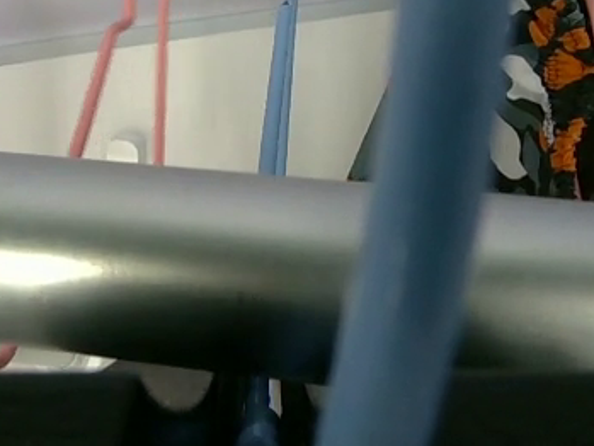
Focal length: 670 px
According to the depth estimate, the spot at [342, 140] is 578 mm from the camera.
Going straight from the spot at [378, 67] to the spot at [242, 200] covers 538 mm.
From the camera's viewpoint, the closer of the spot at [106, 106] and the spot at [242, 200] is the spot at [242, 200].
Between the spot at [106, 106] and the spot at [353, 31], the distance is 236 mm.
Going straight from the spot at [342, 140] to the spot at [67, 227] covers 509 mm.
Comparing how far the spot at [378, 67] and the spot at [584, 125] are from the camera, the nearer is the spot at [584, 125].
